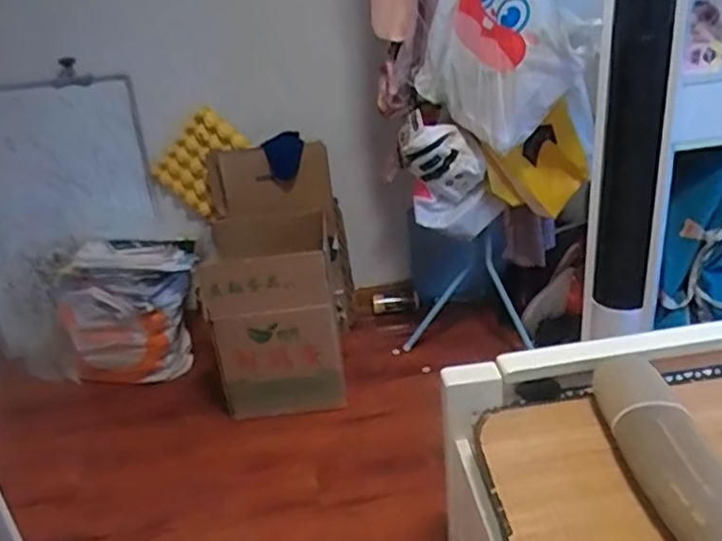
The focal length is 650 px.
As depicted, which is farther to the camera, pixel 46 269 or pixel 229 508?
pixel 46 269

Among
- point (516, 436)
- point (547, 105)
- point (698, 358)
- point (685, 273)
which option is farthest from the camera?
point (685, 273)

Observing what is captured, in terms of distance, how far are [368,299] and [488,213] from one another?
583mm

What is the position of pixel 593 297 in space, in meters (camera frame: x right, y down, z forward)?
(0.630, 0.074, 1.765)

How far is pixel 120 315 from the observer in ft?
6.30

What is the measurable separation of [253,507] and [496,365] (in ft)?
2.48

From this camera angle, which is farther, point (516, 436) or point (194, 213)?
point (194, 213)

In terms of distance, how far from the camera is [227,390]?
179.7 cm

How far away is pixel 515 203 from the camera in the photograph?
5.627 feet

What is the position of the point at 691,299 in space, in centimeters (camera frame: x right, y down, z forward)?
(88.8, 7.8, 174.6)

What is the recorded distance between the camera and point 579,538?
0.89 metres

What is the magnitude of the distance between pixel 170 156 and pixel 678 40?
4.555ft

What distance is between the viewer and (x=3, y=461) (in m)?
1.72

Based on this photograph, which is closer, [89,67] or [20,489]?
[20,489]

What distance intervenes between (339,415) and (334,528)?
1.338 feet

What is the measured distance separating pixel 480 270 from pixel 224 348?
755 millimetres

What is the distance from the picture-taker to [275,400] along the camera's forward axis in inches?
70.42

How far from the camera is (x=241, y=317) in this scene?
165.9 cm

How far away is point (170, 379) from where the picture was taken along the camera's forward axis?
2057 mm

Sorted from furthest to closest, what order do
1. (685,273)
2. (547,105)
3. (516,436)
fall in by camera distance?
(685,273), (547,105), (516,436)

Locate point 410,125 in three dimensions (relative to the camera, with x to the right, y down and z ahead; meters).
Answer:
(0.124, -0.362, 1.629)

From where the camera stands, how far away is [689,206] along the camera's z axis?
1.73 metres

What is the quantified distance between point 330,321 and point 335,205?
0.48 m
